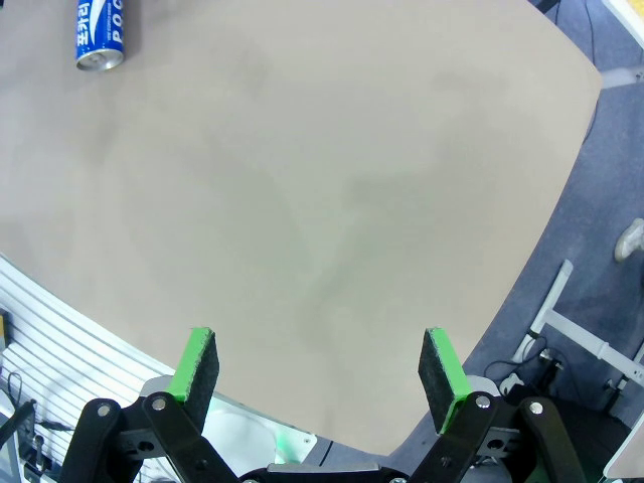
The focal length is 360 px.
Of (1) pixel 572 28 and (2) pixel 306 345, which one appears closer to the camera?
(2) pixel 306 345

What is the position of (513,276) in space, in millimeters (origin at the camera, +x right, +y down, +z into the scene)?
(221, 31, 382)

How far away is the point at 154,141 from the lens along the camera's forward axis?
32.8 cm

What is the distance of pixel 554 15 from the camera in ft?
3.657

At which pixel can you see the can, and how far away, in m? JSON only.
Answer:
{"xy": [101, 35], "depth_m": 0.259}

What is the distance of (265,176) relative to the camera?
0.343 metres

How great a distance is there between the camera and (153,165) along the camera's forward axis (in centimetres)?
33.2

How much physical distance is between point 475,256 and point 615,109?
1427 millimetres

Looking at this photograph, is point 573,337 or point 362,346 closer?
point 362,346

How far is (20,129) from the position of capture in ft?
1.009

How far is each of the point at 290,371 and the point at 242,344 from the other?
60 millimetres

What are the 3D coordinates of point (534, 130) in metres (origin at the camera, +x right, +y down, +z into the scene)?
(0.244, -0.136, 0.354)

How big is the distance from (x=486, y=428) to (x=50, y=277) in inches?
17.60

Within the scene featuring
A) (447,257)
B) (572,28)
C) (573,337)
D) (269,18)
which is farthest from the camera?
(572,28)

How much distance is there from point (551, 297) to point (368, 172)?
1.223m

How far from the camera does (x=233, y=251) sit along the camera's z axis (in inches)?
13.92

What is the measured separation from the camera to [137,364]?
0.493m

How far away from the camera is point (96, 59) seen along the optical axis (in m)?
0.283
